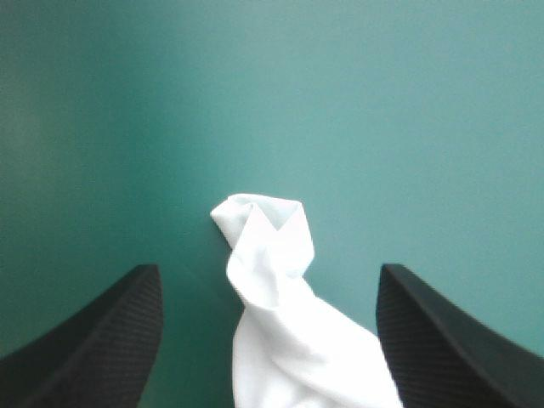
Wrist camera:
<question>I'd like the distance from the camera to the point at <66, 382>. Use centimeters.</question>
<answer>6.7 centimeters.</answer>
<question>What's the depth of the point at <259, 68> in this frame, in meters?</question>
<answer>0.220 meters.</answer>
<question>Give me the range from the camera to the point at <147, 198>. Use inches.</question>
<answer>8.0 inches.</answer>
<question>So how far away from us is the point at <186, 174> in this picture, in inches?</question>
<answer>8.2 inches.</answer>
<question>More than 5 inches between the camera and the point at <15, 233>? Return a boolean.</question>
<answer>True</answer>
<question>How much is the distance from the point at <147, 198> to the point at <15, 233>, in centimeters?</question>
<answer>6.2 centimeters.</answer>
